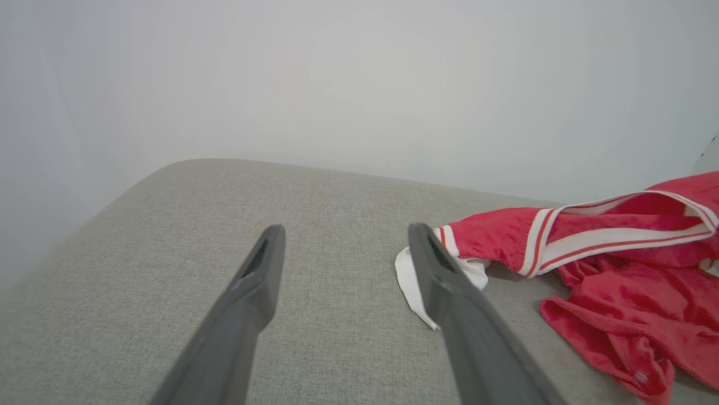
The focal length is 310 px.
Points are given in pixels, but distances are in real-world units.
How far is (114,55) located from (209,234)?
409 mm

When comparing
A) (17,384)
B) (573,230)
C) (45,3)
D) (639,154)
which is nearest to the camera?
(17,384)

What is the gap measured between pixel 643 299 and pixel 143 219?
0.463 meters

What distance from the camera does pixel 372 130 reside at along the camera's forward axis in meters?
0.602

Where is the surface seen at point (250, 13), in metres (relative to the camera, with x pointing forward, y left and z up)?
(0.463, 0.172, 0.298)

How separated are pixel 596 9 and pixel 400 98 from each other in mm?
363

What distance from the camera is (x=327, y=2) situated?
1.531ft

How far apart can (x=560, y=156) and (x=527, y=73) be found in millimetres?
206

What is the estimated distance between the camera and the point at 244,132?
57.7 centimetres

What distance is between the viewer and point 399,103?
577 millimetres

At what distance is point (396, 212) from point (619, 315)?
0.678 feet

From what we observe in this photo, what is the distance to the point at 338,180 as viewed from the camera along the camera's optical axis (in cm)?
40.6

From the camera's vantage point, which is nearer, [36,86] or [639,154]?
[36,86]

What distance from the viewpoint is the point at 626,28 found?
1.721 feet

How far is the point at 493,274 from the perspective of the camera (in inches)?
11.49

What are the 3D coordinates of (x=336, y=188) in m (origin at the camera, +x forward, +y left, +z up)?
(0.389, 0.030, 0.018)

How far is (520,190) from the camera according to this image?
686mm

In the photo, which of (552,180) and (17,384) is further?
(552,180)

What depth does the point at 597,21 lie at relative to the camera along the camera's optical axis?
51.9 cm

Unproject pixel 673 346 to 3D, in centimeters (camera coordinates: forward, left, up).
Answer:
(20.7, -21.0, -9.7)

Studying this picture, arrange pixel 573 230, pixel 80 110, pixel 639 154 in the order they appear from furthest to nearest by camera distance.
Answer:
pixel 639 154 > pixel 80 110 > pixel 573 230

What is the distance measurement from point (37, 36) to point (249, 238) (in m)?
0.526

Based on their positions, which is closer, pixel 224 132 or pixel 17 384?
pixel 17 384
